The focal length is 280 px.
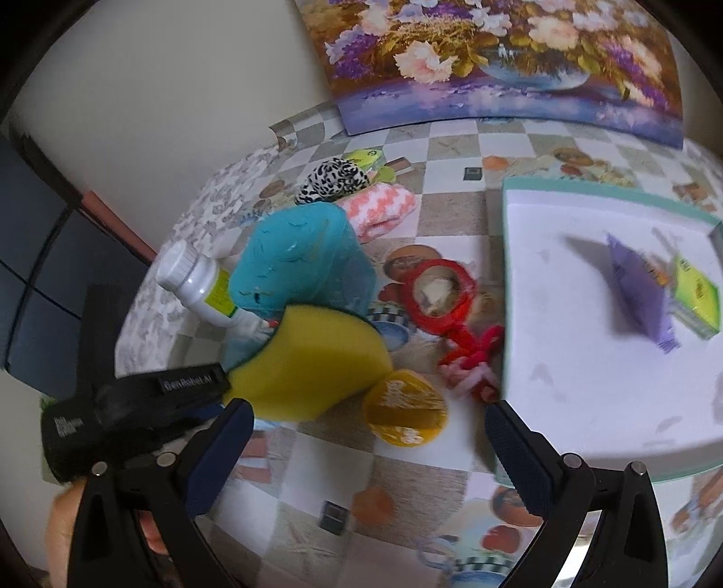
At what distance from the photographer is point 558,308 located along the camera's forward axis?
164 millimetres

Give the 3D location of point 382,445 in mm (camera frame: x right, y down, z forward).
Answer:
(11, 87, 176)

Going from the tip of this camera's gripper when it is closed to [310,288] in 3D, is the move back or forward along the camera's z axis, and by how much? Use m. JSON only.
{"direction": "forward", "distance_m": 0.023}

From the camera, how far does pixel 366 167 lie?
0.952ft

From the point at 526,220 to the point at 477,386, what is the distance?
0.15 meters

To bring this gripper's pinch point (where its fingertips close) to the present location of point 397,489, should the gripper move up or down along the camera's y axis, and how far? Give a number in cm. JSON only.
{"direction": "down", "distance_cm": 7.6}

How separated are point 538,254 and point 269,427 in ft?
0.86

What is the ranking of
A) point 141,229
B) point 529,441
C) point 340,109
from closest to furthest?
point 529,441
point 340,109
point 141,229

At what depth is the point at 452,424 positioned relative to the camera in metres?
0.17

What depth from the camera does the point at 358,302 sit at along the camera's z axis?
8.18 inches

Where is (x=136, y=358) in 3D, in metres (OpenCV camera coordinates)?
(-0.411, 0.072, 0.368)

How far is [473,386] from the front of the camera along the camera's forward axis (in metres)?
0.15

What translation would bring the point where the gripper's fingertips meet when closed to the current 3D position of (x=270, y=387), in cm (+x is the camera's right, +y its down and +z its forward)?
(-5.5, 0.3, 1.8)

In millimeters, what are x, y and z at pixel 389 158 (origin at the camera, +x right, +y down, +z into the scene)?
(30, -207, 316)

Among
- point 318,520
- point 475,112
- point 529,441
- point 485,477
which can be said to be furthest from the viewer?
point 475,112

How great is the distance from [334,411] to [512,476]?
0.14 m

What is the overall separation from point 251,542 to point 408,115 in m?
0.55

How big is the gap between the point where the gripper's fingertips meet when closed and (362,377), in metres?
0.04

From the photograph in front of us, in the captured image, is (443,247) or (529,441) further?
(443,247)

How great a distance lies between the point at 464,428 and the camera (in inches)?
6.35

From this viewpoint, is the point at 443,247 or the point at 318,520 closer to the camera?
the point at 318,520

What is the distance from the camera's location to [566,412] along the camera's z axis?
135 mm

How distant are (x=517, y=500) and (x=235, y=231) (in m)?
0.47

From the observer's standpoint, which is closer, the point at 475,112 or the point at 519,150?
the point at 519,150

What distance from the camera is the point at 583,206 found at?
0.596 ft

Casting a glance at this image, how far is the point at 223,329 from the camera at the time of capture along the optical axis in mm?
290

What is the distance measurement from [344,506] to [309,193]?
25.9 centimetres
